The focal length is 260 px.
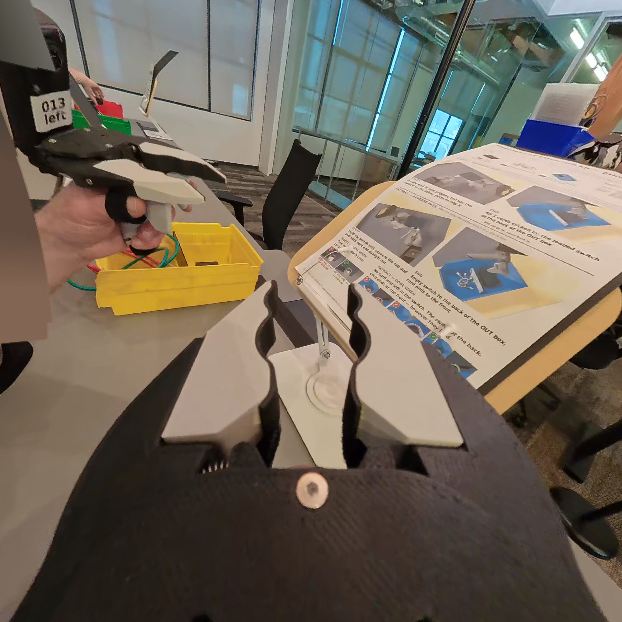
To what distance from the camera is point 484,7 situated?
2.934 m

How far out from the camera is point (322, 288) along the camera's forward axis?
0.372 meters

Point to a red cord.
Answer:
[143, 259]

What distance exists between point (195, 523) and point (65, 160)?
1.033 ft

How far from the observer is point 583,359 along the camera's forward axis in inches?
46.12

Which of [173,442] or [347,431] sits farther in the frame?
[347,431]

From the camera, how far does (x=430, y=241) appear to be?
13.17 inches

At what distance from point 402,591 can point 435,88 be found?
6.257ft

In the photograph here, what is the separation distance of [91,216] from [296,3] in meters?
5.667

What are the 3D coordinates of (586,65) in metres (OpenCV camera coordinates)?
(2.909, -2.591, 2.759)

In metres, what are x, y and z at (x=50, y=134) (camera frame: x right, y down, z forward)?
(-0.240, -0.162, 0.240)

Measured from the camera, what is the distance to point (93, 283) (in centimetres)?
53.8

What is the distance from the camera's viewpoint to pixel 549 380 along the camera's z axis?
1.869m

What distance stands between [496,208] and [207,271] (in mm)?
469

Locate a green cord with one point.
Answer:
(168, 256)

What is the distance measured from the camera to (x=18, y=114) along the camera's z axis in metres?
0.219

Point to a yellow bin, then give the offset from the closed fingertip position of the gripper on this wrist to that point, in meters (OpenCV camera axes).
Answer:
(175, 286), offset (-0.257, -0.032, 0.341)

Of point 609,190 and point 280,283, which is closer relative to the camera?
point 609,190

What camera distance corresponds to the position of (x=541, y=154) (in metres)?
0.409

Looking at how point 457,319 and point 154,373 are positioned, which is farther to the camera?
point 154,373

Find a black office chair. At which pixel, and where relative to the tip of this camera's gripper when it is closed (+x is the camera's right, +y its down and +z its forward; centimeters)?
[289,195], offset (-10.1, -53.0, 107.7)
